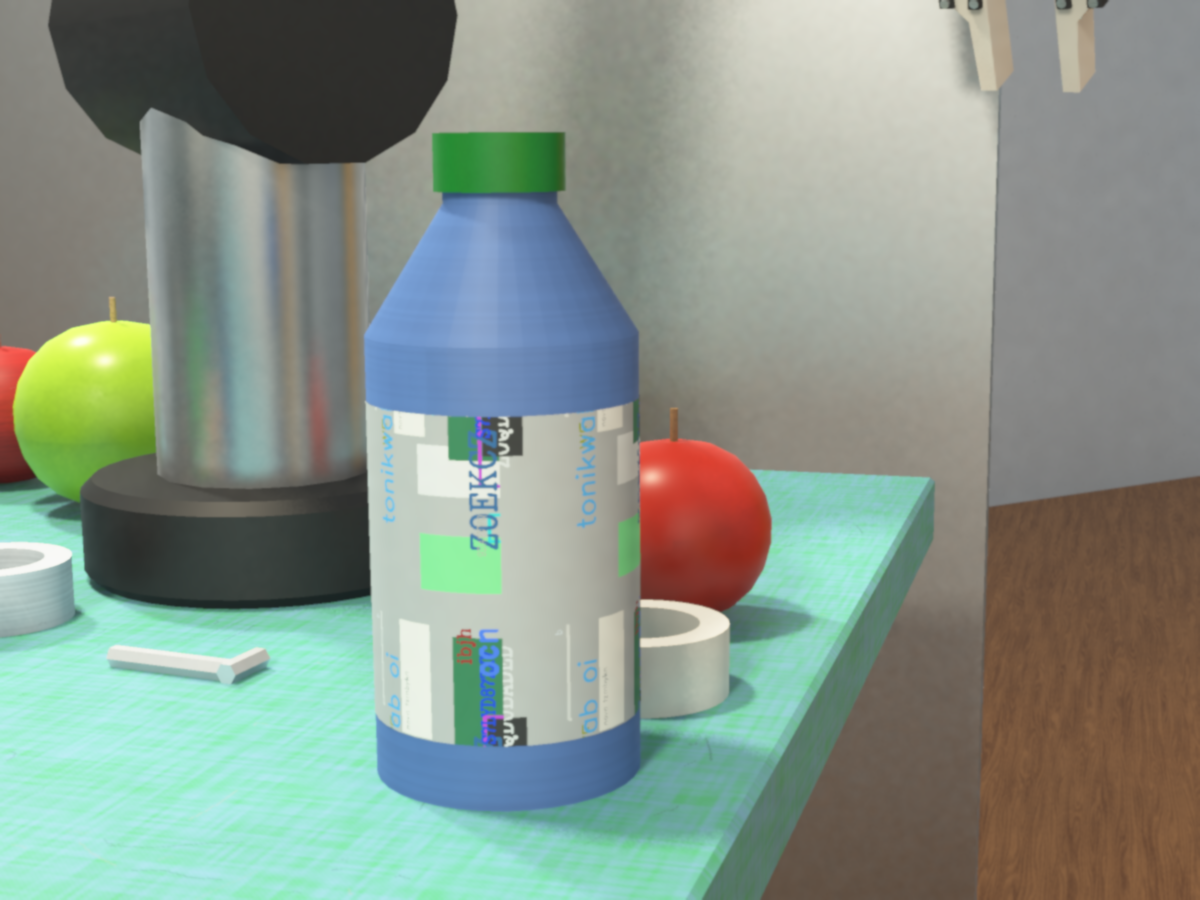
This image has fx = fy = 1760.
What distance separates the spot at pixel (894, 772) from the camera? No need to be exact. 101 centimeters
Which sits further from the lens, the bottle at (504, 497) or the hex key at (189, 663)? the hex key
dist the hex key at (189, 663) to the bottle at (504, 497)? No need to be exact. 15 centimeters
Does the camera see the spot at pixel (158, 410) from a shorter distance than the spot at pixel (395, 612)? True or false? false
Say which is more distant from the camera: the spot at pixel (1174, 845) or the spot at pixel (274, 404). the spot at pixel (1174, 845)
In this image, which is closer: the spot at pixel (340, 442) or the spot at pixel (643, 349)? the spot at pixel (340, 442)
